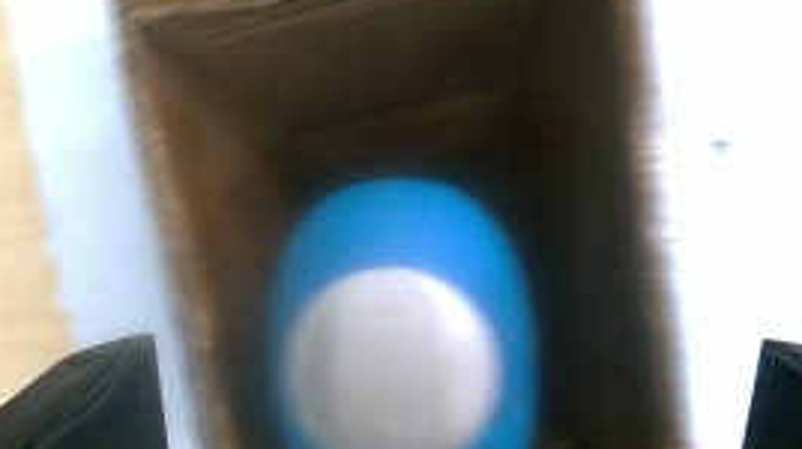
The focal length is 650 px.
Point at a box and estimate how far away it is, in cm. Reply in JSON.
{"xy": [330, 70], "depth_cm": 18.5}
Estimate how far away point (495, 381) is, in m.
0.102
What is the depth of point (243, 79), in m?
0.172
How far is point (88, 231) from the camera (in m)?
0.308
